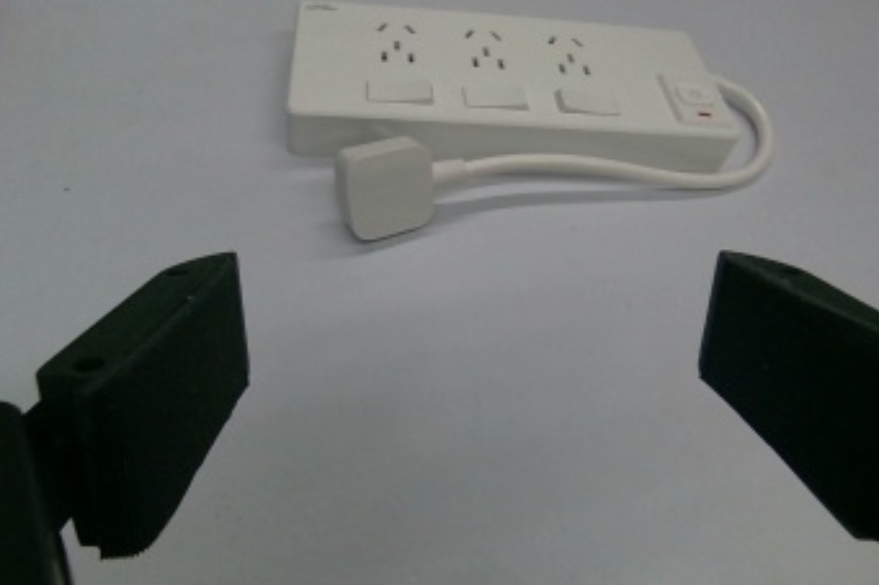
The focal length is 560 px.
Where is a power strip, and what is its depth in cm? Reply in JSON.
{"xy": [488, 86], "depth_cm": 26.1}
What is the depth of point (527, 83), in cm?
26.6
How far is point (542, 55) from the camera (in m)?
0.28
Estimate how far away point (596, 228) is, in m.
0.25
